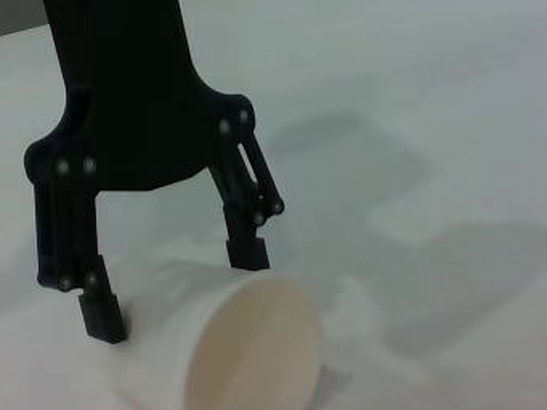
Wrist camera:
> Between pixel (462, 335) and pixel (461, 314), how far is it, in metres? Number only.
0.013
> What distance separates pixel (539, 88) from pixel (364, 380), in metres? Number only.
0.259
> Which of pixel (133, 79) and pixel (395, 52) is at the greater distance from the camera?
pixel (395, 52)
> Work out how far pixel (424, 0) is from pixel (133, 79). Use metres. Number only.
0.422
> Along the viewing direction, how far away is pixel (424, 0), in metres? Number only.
0.707
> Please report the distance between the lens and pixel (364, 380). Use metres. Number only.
0.402
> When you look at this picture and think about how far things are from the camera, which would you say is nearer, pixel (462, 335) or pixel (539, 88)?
pixel (462, 335)
